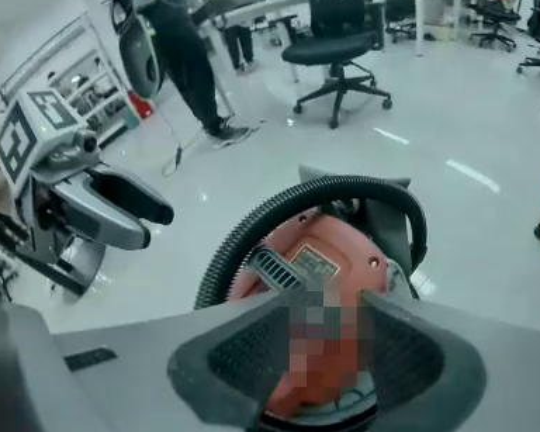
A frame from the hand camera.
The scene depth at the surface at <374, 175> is 829 millimetres.
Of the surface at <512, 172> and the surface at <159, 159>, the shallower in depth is the surface at <512, 172>.
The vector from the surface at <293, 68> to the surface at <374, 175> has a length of 1560 millimetres.
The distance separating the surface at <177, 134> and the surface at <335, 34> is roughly 1630 millimetres.
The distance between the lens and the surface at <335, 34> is 1067 millimetres.
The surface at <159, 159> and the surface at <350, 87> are 1604 millimetres apart.
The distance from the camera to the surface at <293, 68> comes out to 1754 millimetres.
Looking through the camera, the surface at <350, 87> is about 1143 millimetres away.
